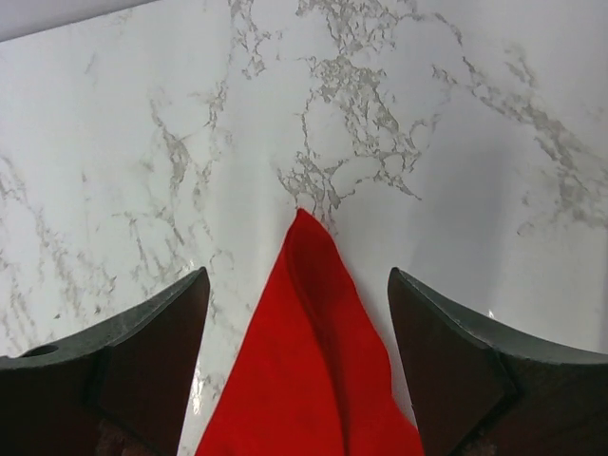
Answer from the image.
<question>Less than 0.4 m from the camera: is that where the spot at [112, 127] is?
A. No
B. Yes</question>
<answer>B.</answer>
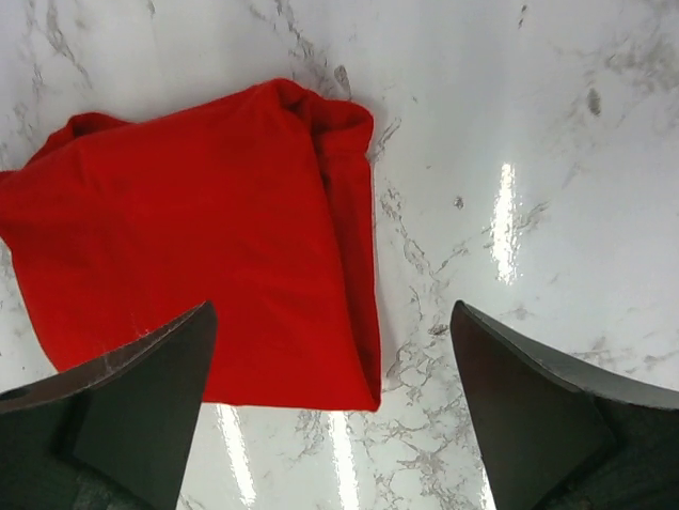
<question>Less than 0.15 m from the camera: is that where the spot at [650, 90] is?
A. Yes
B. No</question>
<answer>B.</answer>
